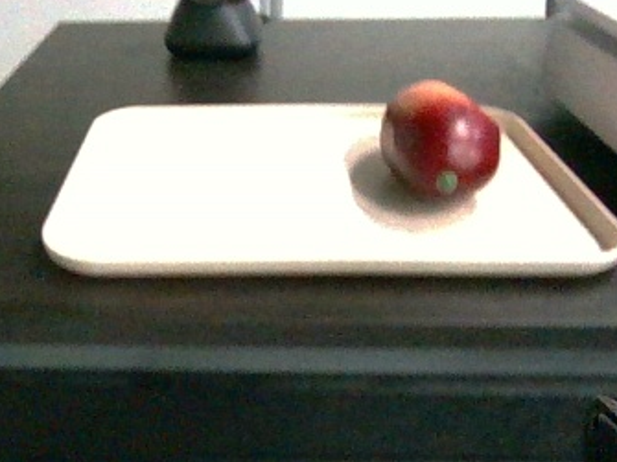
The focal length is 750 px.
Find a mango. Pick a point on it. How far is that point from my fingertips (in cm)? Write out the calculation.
Where the fingertips would meet: at (279, 425), depth ~ 10.0 cm
Mango: at (439, 140), depth ~ 41.2 cm
Ahead = object depth - fingertip depth = 41.2 - 10.0 = 31.2 cm
Right of the fingertips ~ 11.6 cm
Down from the fingertips ~ -8.7 cm
Distance = sqrt(ahead**2 + right**2 + down**2) = sqrt(31.2**2 + 11.6**2 + (-8.7)**2) = 34.4 cm
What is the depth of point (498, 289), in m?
0.367
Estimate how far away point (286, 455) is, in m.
0.383
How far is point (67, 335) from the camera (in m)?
0.359
